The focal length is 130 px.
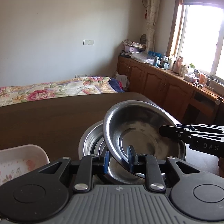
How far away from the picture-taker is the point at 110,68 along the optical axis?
7.639 ft

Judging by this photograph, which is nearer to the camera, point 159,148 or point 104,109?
point 159,148

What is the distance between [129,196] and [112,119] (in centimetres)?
12.5

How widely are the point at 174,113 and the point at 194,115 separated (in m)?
0.273

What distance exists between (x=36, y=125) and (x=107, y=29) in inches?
85.59

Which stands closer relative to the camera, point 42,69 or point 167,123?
point 167,123

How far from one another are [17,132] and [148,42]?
2.224m

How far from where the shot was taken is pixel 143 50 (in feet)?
6.670

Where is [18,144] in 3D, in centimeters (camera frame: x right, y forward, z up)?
(-21.7, 22.9, -6.9)

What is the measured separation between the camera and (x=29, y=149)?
0.186 meters

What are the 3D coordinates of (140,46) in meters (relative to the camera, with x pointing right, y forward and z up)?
(0.469, 1.968, 1.137)

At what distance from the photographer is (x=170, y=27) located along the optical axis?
60.69 inches

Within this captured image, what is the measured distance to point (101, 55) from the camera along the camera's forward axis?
2.110 metres

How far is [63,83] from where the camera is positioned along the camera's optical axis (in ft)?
4.225

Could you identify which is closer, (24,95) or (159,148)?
(159,148)

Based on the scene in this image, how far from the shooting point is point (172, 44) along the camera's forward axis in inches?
63.61

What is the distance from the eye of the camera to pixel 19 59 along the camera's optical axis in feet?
4.900
